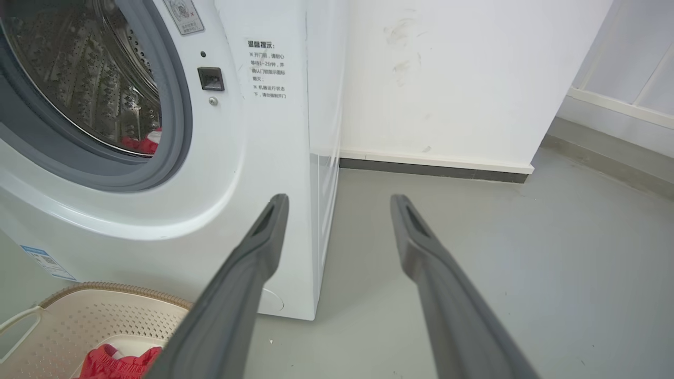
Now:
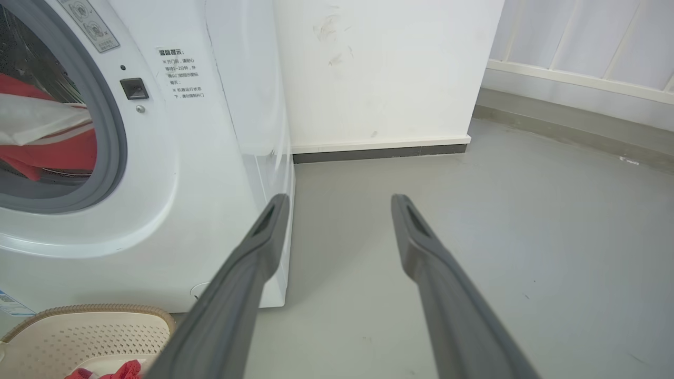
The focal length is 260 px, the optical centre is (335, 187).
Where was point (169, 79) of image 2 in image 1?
[253, 74]
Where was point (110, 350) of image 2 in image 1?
[137, 331]
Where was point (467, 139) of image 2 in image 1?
[530, 169]
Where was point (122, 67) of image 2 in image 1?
[202, 54]
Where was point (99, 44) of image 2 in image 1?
[182, 25]
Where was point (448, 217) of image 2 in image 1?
[500, 253]
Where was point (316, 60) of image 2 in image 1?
[380, 65]
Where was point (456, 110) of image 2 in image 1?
[523, 136]
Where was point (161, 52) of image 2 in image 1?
[249, 43]
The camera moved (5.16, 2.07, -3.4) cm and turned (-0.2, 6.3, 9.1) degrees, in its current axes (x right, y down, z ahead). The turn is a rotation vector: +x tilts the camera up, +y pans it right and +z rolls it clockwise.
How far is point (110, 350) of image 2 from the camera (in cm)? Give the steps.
Same point in image 1: (137, 331)
Lens distortion: too large to triangulate
Depth by eye ≈ 47.8 cm
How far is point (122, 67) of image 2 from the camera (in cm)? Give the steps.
Same point in image 1: (202, 54)
Lens distortion: too large to triangulate
Depth by eye ≈ 26.2 cm
